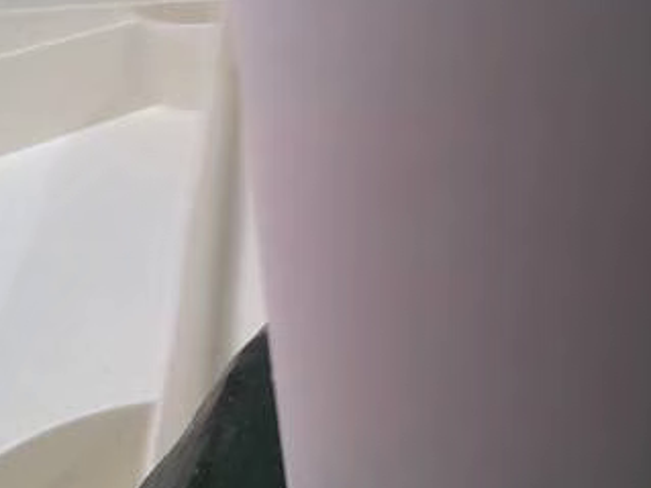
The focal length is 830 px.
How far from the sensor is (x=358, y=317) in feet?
0.178

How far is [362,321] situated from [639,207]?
0.065ft

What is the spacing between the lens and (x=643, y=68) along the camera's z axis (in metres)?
0.040

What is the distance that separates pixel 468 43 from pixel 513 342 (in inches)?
0.70

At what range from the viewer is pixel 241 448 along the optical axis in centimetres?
6.4

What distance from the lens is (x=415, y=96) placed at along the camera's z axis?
0.152ft

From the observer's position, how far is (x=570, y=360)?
0.158 feet

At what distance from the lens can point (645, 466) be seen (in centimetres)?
5.1

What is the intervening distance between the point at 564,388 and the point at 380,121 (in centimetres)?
2.0

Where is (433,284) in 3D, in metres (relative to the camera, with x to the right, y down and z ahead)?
(0.007, 0.002, 0.050)

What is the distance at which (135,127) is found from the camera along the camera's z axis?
0.823 feet

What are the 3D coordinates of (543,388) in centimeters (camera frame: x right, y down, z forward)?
(1.3, 0.9, 4.9)

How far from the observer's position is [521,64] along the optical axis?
4.2 centimetres

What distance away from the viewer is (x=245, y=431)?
0.214ft

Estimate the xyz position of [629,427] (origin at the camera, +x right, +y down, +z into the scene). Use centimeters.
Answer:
(1.9, 1.1, 5.0)

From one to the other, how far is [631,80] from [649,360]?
0.056 feet
